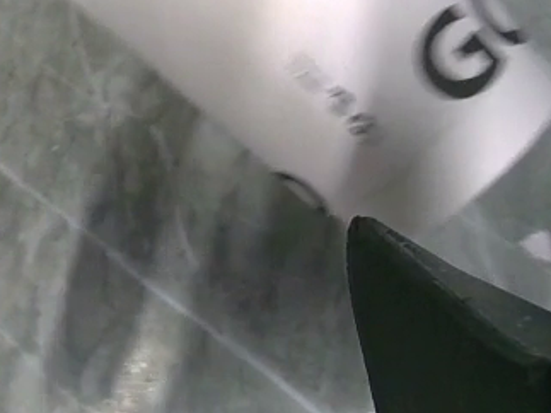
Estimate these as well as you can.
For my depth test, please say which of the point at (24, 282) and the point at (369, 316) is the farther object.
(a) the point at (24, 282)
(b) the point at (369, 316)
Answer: (a) the point at (24, 282)
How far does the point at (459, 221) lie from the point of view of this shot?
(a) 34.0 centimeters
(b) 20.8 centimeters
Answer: (b) 20.8 centimeters
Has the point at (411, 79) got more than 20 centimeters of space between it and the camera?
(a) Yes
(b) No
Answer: (b) No
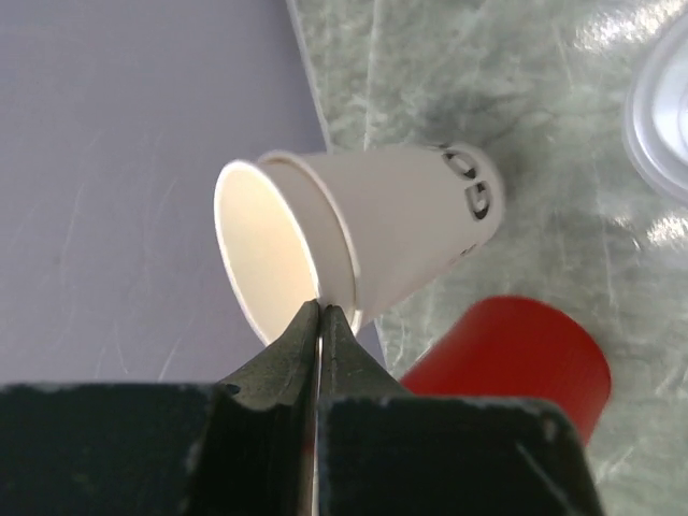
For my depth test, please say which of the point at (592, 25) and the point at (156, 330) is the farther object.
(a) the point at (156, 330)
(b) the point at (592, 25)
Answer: (a) the point at (156, 330)
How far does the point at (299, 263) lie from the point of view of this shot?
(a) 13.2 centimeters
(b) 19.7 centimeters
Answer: (b) 19.7 centimeters
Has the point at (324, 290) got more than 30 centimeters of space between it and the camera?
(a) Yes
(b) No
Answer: (b) No
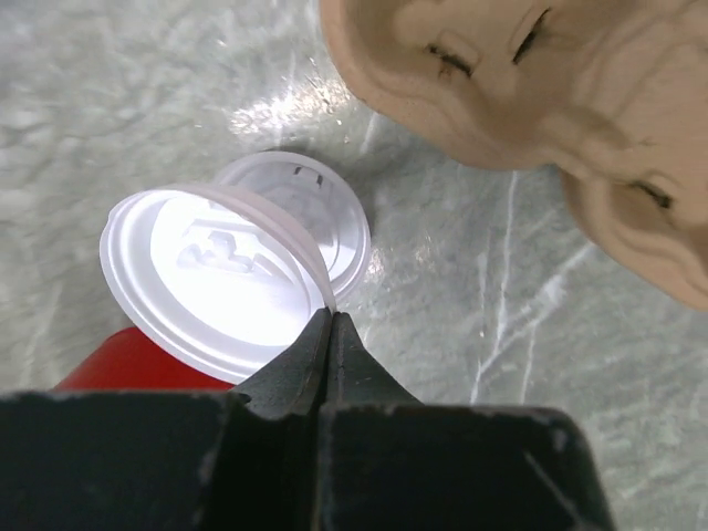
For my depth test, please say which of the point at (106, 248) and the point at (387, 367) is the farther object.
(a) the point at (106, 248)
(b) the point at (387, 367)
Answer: (b) the point at (387, 367)
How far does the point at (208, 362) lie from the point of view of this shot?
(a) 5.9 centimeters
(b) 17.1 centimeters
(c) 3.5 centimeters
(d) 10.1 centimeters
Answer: (b) 17.1 centimeters
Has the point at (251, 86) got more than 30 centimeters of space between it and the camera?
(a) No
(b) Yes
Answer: (a) No
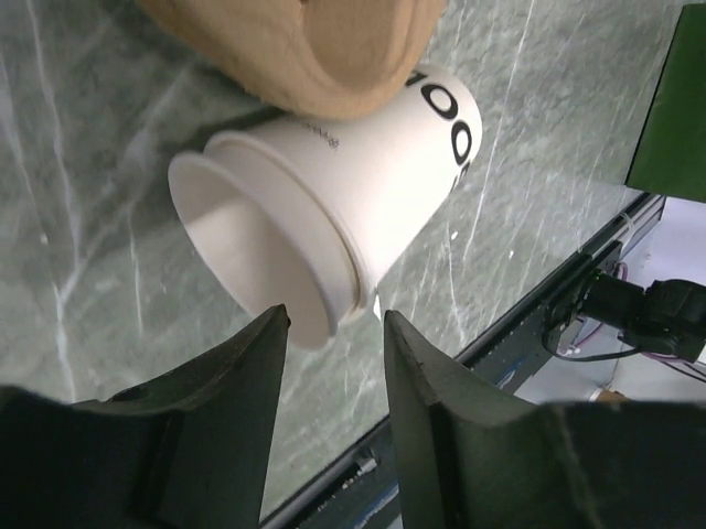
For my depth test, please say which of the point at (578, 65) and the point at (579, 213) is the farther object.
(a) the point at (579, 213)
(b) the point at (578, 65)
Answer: (a) the point at (579, 213)
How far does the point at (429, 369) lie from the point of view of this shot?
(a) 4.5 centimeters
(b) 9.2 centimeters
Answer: (b) 9.2 centimeters
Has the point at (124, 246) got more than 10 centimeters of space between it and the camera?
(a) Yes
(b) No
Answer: (a) Yes
